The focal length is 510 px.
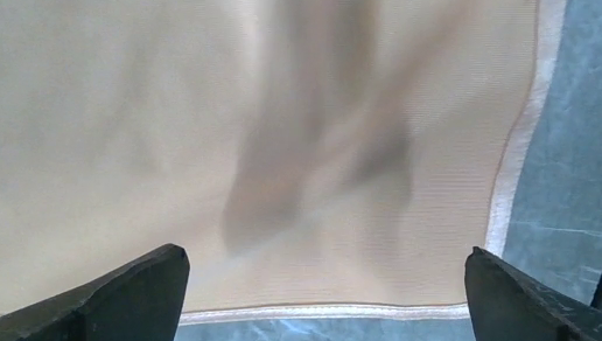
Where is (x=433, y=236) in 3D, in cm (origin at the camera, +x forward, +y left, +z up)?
(19.0, -5.1, -2.5)

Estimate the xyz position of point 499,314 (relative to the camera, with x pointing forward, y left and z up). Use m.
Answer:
(0.110, -0.046, -0.033)

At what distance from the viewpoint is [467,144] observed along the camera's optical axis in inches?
6.87

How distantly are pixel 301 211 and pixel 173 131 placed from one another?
53 millimetres

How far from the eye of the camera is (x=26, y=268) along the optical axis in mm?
200

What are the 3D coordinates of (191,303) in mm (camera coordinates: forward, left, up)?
(205, 44, -54)

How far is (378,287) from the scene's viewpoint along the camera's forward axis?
200 millimetres

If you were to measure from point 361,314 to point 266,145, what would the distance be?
0.08 metres

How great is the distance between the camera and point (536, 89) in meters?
0.17

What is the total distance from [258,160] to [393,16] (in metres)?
0.07

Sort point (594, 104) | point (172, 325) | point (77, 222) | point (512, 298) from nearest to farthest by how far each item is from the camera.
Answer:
point (512, 298) → point (172, 325) → point (594, 104) → point (77, 222)

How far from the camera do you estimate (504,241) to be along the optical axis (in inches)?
7.48

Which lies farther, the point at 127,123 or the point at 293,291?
the point at 293,291

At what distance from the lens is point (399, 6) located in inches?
6.19

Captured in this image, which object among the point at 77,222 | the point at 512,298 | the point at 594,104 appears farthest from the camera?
the point at 77,222

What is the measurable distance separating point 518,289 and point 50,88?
0.15 metres

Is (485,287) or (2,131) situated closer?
(485,287)

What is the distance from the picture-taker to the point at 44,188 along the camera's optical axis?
186 millimetres

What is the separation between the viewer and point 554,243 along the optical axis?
0.623ft

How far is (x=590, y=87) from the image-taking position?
16.5 cm

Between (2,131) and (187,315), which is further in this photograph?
(187,315)

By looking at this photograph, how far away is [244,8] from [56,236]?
11.0 centimetres

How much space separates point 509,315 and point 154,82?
128 mm
